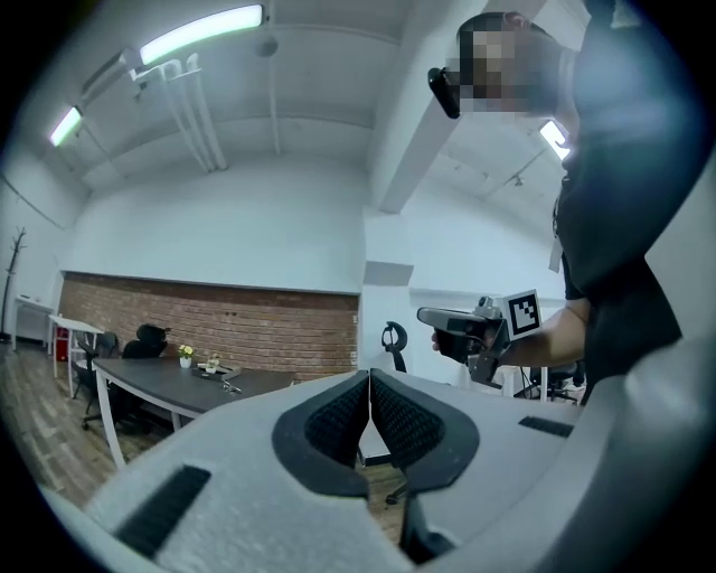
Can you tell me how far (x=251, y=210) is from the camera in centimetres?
132.7

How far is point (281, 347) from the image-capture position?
123.6cm

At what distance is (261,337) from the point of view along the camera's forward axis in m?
1.22

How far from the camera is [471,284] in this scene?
160.6 centimetres

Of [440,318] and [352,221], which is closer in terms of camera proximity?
[440,318]

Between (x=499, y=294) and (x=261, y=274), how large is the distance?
249.4cm

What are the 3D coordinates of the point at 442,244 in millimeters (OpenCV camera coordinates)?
(850, -436, 1643)

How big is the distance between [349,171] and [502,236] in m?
2.30

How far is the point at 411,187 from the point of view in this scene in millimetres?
1144

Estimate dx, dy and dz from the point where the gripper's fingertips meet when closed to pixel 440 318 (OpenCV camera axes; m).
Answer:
(0.116, -0.003, 0.139)

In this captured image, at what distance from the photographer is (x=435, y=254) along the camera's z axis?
1.58 m

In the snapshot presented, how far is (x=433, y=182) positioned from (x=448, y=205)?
0.37m

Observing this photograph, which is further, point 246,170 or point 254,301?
point 246,170

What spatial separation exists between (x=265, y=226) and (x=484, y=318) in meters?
1.61

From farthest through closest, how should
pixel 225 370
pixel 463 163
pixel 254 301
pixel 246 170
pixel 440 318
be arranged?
1. pixel 463 163
2. pixel 246 170
3. pixel 254 301
4. pixel 225 370
5. pixel 440 318

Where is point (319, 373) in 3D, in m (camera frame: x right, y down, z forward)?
(-0.336, 0.702, 1.251)

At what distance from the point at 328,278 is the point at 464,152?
2.11m

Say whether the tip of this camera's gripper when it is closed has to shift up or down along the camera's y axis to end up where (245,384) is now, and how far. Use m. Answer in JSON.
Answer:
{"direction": "down", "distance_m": 0.515}

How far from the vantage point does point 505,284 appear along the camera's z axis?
1757 mm

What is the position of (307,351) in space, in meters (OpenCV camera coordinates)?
(-0.435, 0.531, 1.274)

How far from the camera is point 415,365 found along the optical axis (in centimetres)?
134.9

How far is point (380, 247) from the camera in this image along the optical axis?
4.170 ft

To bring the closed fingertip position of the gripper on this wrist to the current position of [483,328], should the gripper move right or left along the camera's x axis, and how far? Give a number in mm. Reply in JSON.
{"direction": "right", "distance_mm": 180}

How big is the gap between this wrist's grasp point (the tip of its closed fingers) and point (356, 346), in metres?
1.35

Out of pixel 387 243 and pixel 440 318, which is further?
pixel 387 243

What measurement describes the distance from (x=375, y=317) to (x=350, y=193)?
4.186 feet

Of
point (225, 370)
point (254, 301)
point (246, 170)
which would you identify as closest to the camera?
point (225, 370)
